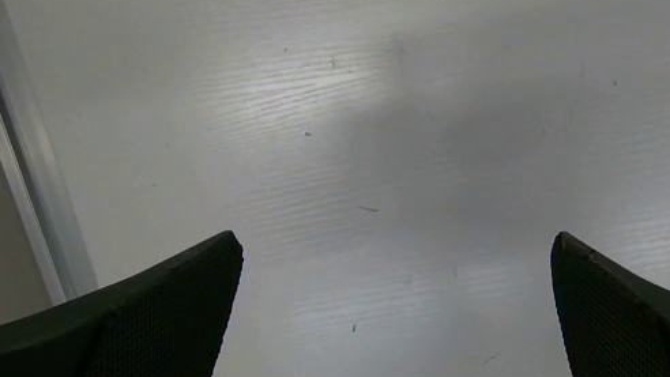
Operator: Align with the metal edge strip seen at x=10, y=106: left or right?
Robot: Left.
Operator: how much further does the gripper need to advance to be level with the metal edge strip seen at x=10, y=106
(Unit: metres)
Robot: 0.148 meters or so.
